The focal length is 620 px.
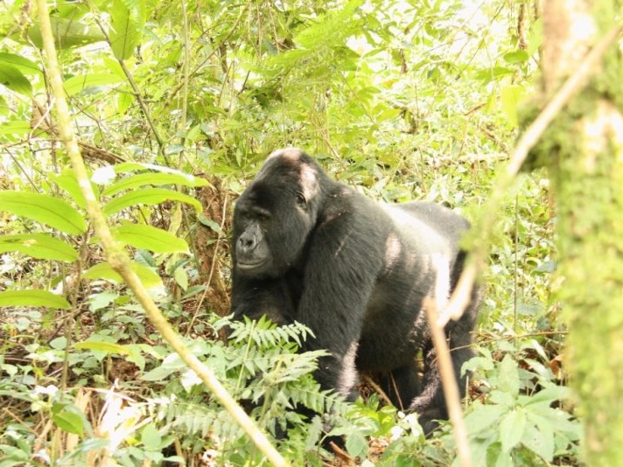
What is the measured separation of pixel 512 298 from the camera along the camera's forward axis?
4.85 m

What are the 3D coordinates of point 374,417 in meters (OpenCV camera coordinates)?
(0.30, 0.88, 2.98)

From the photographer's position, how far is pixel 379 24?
176 inches

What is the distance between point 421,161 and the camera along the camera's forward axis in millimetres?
5670

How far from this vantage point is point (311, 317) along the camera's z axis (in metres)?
3.66

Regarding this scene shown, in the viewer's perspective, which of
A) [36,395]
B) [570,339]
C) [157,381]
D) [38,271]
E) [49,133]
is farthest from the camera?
[38,271]

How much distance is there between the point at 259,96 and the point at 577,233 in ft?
12.9

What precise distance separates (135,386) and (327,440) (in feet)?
3.59

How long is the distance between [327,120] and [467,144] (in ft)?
5.34

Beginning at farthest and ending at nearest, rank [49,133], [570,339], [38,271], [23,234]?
1. [38,271]
2. [49,133]
3. [23,234]
4. [570,339]

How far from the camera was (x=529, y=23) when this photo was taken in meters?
3.37

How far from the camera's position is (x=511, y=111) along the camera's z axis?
2526 millimetres

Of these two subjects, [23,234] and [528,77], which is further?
[528,77]

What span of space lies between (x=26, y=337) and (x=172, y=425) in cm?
147

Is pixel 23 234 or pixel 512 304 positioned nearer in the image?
pixel 23 234

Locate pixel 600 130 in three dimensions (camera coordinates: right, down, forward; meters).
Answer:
(0.43, -0.15, 0.92)

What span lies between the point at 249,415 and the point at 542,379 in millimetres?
1320

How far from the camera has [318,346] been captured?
3598mm

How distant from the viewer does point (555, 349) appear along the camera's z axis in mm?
3884

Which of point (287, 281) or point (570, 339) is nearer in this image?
point (570, 339)

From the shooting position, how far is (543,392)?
2.00m

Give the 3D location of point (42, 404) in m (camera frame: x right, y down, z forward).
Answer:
(-0.97, 0.62, 2.24)

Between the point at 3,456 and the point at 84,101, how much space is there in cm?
403
